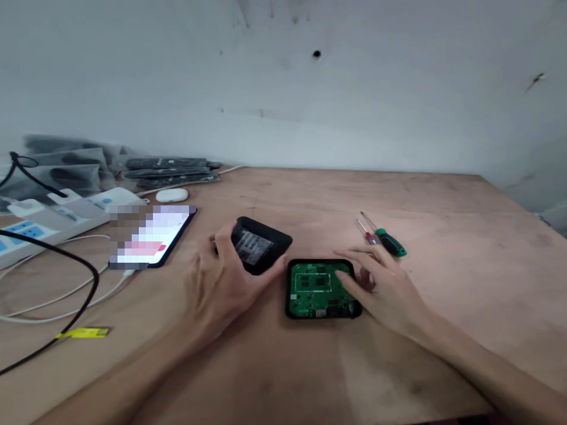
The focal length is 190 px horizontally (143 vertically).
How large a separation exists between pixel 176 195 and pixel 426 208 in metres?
0.591

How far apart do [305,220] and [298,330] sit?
24.2 centimetres

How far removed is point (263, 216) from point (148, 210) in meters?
0.276

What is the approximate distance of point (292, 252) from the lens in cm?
33.6

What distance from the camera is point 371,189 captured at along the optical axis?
0.478 m

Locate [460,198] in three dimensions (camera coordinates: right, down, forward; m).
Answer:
(0.497, -0.052, 0.452)

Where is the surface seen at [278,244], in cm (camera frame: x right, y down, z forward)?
(-0.7, 6.8, 29.9)

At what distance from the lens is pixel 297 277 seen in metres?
0.303

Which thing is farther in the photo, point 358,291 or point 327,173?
point 327,173

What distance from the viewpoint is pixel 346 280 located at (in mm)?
255

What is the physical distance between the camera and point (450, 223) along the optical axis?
0.388 meters

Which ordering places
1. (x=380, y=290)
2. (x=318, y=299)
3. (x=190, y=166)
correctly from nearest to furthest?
(x=380, y=290), (x=318, y=299), (x=190, y=166)

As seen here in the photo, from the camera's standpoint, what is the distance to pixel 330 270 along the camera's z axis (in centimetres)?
30.8

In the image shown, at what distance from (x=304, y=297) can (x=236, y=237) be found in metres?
0.164

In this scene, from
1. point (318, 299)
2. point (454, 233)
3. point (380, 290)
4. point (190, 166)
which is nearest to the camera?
point (380, 290)

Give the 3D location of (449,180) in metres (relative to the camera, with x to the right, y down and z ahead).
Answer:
(0.529, -0.136, 0.518)

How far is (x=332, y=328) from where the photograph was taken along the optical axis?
0.816 ft

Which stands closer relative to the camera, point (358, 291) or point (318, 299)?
point (358, 291)

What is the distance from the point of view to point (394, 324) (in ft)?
0.670

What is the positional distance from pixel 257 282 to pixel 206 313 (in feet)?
0.222

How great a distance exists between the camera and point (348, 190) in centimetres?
47.5

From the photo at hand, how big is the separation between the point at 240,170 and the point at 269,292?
0.422 metres

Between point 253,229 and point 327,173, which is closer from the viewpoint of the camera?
point 253,229
